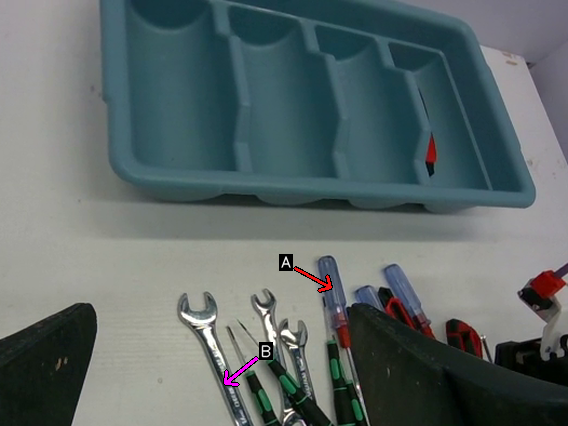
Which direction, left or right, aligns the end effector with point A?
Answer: right
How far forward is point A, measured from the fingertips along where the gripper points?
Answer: about 19.0 cm
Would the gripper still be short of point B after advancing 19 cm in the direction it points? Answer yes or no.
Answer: no
